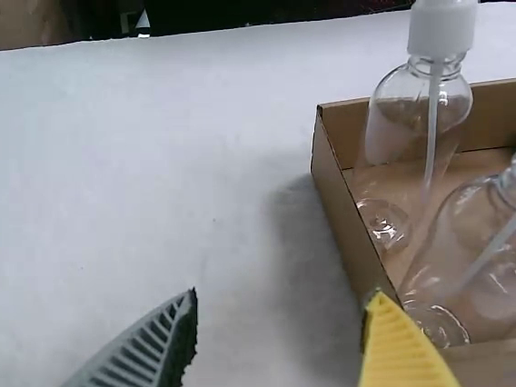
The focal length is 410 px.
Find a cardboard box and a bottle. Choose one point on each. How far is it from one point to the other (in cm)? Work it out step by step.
Cardboard box: at (484, 367), depth: about 17.4 cm
Bottle: at (420, 106), depth: about 18.2 cm
Offset in the image plane: about 11.5 cm
Depth offset = 18.2 - 17.4 = 0.8 cm
Total distance = sqrt(offset in the image plane^2 + depth offset^2) = sqrt(11.5^2 + 0.8^2) = 11.5 cm
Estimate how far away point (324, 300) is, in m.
0.24
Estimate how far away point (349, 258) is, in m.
0.24
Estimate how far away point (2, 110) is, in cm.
39.2
